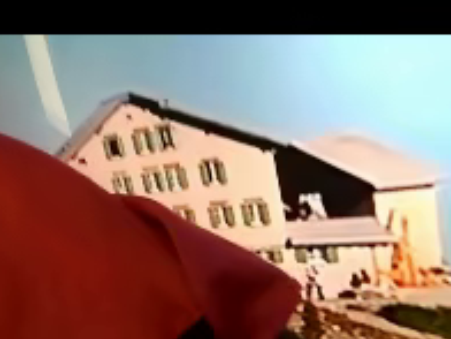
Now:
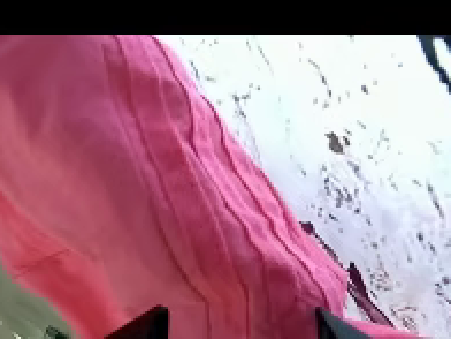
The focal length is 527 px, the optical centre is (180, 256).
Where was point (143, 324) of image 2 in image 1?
on the gripper
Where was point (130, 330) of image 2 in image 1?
on the gripper
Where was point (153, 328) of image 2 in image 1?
on the gripper
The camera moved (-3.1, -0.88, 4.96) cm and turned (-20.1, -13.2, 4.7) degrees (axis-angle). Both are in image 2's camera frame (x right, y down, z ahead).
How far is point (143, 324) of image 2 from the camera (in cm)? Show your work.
Match in image 1: it moves with the camera, so can't triangulate
Depth ~ 14.9 cm
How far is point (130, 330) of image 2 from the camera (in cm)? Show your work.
Match in image 1: it moves with the camera, so can't triangulate
Depth ~ 14.4 cm
